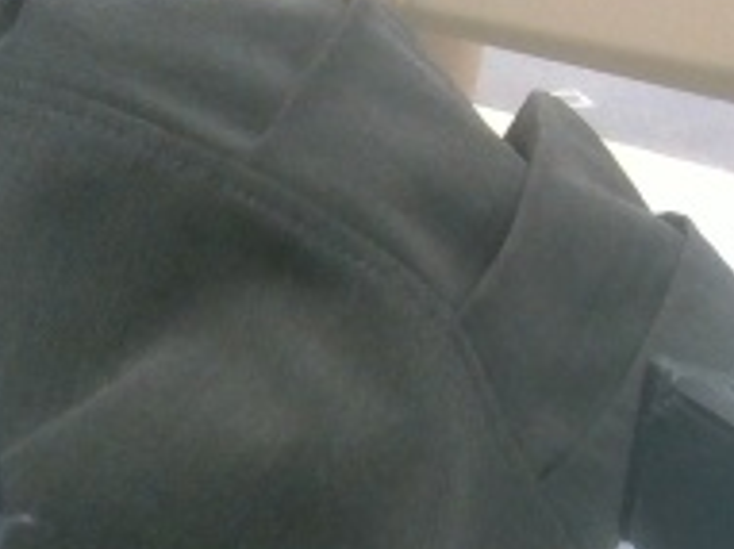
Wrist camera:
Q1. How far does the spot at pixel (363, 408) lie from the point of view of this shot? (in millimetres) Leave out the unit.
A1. 149

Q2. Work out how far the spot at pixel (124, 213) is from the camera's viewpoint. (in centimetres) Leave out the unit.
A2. 14.9

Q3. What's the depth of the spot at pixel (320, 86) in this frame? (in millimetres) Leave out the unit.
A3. 177

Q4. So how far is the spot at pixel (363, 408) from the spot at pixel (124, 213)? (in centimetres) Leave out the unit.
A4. 5.6

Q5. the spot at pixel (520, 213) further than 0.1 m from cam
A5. yes

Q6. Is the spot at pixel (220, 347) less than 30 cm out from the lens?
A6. yes

